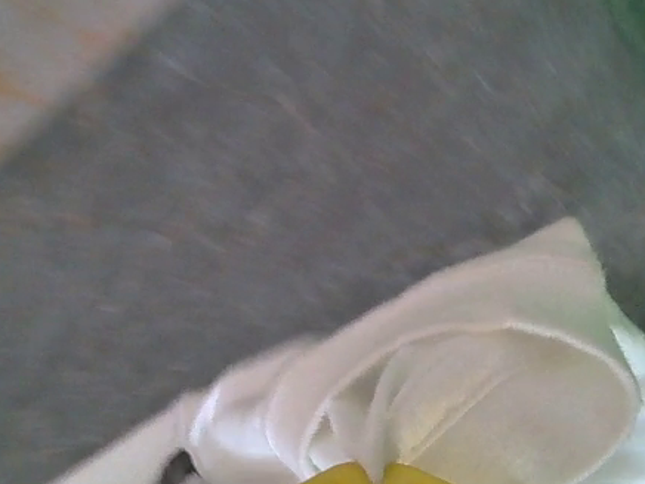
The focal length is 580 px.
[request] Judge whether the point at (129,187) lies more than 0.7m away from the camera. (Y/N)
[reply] N
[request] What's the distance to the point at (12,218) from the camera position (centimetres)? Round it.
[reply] 42
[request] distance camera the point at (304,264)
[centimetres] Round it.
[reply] 29
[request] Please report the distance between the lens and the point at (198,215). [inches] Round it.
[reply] 13
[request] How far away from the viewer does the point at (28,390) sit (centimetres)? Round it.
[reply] 40
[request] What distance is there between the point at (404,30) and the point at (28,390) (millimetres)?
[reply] 328
